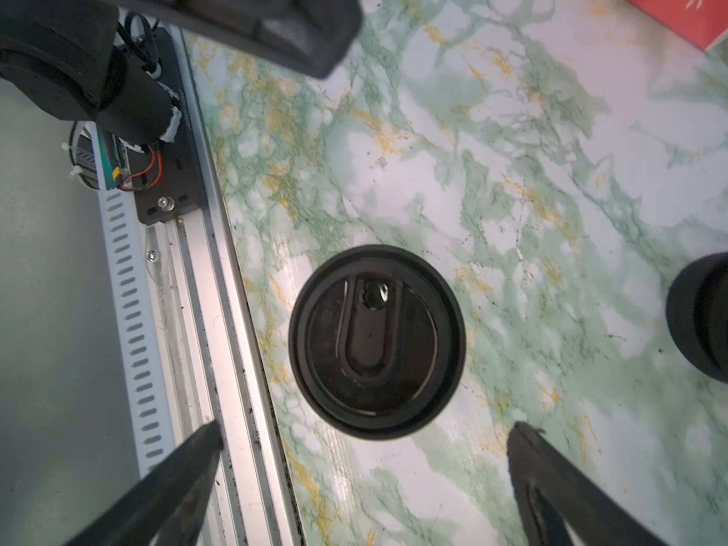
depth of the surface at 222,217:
11.7 inches
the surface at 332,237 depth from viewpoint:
10.9 inches
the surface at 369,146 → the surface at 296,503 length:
11.7 inches
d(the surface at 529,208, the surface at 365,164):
5.7 inches
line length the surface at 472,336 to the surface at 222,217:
9.9 inches
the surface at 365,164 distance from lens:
11.0 inches
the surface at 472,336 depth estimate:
9.9 inches
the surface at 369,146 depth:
11.1 inches
